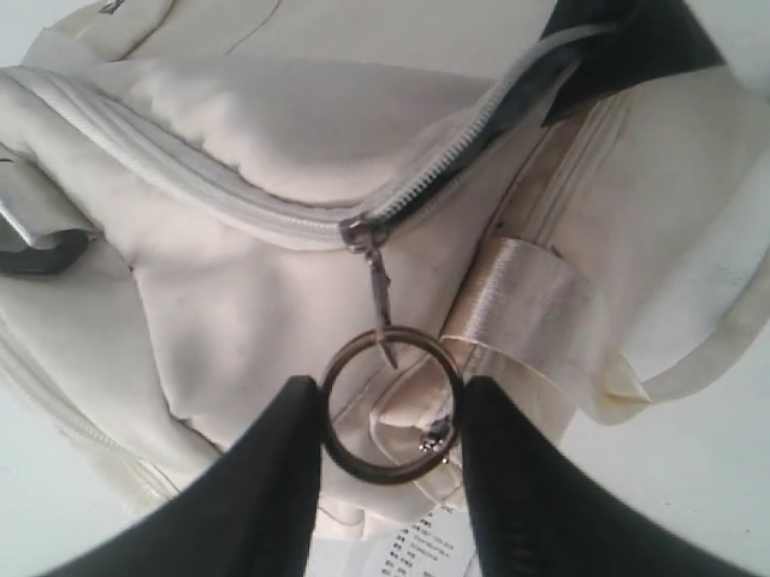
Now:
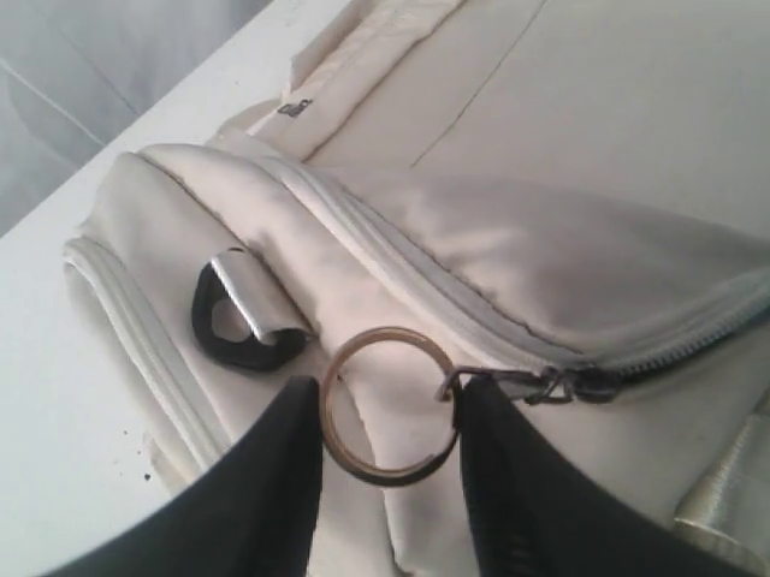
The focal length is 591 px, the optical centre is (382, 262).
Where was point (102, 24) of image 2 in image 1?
out of view
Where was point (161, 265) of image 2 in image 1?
out of view
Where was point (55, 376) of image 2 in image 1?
out of view
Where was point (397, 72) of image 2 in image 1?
out of view
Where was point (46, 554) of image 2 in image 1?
out of view
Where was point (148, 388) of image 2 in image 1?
out of view
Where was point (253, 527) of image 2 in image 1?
on the gripper
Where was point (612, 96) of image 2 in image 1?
out of view
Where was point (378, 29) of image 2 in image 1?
out of view
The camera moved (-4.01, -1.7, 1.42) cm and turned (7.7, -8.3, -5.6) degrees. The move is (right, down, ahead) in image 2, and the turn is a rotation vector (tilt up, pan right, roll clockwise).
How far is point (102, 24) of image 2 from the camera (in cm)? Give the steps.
Same point in image 1: out of view, so can't triangulate
Depth by eye ~ 57.0 cm
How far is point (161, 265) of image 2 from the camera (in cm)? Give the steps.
Same point in image 1: out of view, so can't triangulate
Depth by eye ~ 23.0 cm
